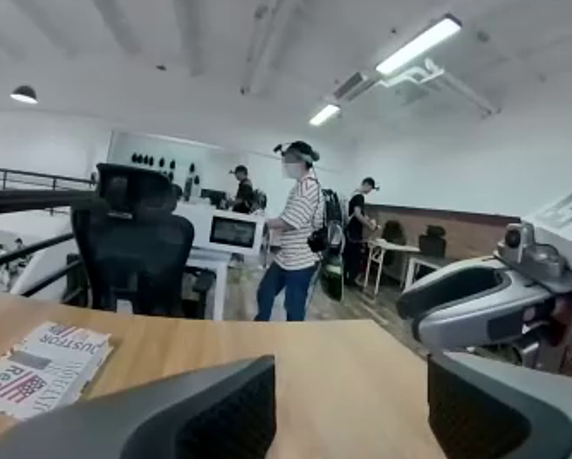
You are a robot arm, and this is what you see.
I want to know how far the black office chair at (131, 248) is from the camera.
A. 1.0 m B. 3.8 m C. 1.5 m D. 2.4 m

A

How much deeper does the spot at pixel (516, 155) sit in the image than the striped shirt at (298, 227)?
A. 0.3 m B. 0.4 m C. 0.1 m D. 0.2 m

B

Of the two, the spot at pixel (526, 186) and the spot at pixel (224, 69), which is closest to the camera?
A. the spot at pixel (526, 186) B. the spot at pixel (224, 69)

A

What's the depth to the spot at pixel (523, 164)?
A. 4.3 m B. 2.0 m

B

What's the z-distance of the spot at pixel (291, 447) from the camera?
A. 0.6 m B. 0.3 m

B

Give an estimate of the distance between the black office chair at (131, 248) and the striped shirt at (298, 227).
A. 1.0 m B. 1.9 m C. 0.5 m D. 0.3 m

A

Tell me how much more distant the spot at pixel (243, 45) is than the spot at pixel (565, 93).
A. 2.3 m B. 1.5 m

A

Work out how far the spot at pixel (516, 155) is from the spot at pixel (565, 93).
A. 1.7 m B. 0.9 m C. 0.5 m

B

